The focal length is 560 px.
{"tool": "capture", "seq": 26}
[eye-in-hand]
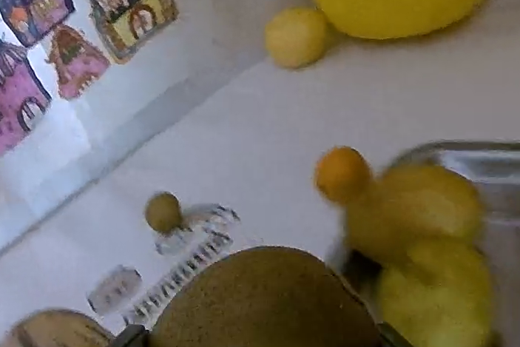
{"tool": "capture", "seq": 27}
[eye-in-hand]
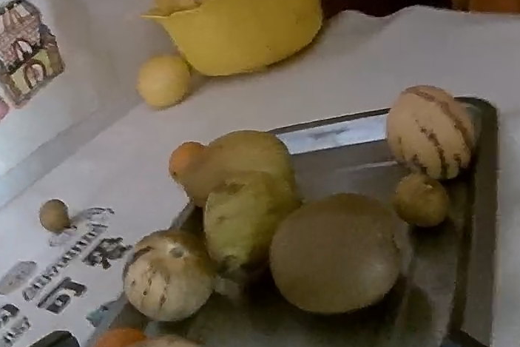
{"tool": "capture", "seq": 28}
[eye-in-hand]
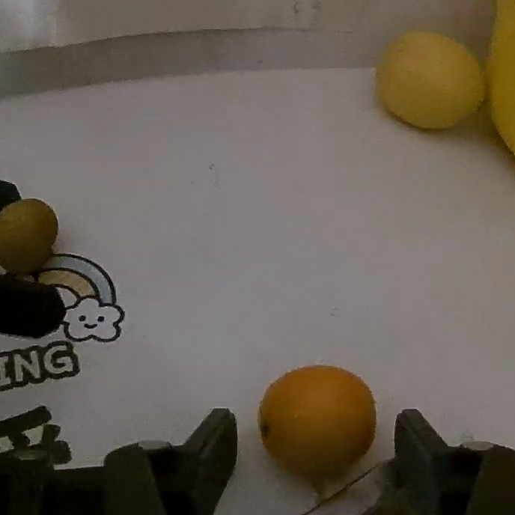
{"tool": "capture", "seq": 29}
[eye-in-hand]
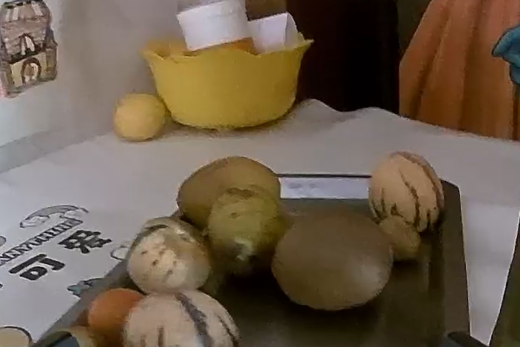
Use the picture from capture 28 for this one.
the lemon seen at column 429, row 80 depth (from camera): 28 centimetres.
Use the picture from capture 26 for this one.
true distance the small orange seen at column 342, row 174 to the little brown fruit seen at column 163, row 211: 13 centimetres.
